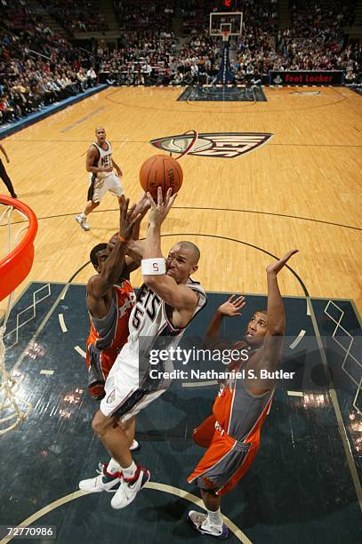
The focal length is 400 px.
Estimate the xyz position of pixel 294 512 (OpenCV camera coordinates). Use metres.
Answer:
(0.80, 1.69, 2.82)

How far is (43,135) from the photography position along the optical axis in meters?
13.1

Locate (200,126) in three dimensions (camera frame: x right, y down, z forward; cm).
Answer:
(67, -496, 1366)

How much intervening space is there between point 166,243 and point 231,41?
26.2m

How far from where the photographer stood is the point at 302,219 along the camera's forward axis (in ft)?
24.0

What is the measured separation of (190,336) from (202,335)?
0.42 feet

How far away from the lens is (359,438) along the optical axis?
3.35 meters

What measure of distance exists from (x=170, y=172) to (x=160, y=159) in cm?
15

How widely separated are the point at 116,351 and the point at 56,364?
3.98ft

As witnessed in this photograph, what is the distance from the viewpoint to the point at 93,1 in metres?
31.2

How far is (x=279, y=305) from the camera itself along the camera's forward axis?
2.20 m

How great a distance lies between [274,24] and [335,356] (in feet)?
101

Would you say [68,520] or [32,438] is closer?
[68,520]

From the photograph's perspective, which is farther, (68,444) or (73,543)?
(68,444)

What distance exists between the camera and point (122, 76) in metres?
24.0

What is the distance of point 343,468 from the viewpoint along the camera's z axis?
3119mm

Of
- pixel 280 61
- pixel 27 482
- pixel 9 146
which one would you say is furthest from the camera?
pixel 280 61

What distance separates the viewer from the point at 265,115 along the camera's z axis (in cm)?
1530

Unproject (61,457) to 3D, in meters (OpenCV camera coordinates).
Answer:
(-0.95, 1.48, 3.20)

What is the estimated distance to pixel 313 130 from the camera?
13.2 metres

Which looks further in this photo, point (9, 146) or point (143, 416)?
point (9, 146)

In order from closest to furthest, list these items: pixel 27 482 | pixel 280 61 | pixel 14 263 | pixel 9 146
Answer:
pixel 14 263
pixel 27 482
pixel 9 146
pixel 280 61

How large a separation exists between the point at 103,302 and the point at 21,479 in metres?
1.52
